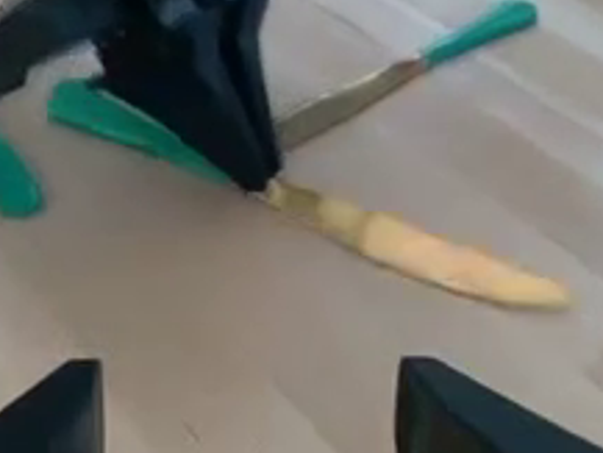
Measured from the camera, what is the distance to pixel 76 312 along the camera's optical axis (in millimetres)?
312

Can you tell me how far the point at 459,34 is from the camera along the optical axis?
0.498 meters

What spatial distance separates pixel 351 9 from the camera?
0.511 metres

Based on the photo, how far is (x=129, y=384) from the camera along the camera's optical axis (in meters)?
0.291

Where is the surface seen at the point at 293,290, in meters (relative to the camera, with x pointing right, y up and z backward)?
(-0.004, -0.024, -0.335)

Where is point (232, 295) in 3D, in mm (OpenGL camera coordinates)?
(-26, -25, -329)

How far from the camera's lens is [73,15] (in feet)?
0.931

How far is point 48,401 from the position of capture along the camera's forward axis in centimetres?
8.6

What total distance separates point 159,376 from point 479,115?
220mm

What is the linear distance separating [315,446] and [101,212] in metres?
0.133

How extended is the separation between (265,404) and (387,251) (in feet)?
0.304

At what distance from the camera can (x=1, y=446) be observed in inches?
2.94

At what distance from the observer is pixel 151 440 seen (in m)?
0.276

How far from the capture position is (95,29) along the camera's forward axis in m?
0.289

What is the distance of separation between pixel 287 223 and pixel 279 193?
1.9 centimetres

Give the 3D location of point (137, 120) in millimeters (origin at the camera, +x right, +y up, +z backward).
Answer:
(-74, 47, -399)

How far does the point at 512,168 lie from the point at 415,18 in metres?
0.136
